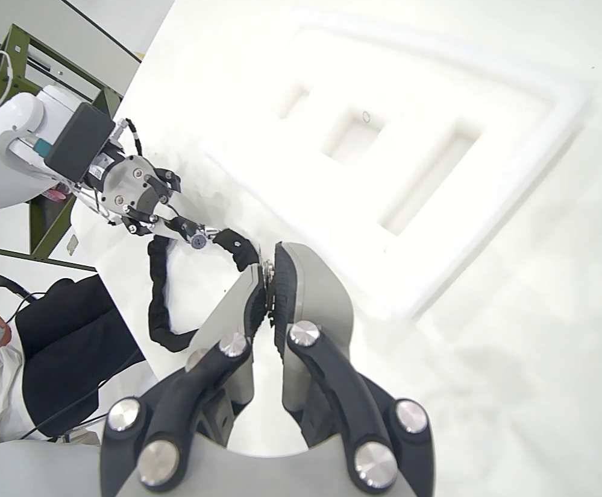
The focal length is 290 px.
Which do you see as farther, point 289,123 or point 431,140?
point 289,123

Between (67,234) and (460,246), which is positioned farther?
(67,234)

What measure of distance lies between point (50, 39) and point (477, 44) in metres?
2.027

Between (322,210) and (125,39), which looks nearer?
(322,210)

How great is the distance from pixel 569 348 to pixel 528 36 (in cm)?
26.0

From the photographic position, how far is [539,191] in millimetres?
232

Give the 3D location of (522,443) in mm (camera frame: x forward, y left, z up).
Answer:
(199, -162, -141)

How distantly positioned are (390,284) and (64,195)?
1.278 m

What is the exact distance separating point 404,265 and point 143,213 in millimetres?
295

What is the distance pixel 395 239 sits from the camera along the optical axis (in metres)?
0.238

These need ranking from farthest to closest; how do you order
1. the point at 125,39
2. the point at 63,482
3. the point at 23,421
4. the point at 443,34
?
the point at 125,39 > the point at 23,421 > the point at 63,482 > the point at 443,34

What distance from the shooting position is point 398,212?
0.828 feet

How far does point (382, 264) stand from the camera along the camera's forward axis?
235mm

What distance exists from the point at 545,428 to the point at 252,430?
264 millimetres

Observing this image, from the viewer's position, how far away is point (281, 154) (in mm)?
312

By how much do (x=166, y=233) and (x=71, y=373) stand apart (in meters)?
0.598

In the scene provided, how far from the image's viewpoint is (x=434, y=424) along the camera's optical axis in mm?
228

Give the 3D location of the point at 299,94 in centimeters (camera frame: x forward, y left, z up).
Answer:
(34.5, 0.5, 17.9)

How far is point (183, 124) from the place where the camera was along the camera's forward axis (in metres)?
0.472

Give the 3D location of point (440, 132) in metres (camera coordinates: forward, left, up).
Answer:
(0.243, -0.111, 0.094)

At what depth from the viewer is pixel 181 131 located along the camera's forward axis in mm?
472

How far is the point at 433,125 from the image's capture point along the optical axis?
24.7 cm

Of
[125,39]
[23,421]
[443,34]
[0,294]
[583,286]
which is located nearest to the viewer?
[583,286]
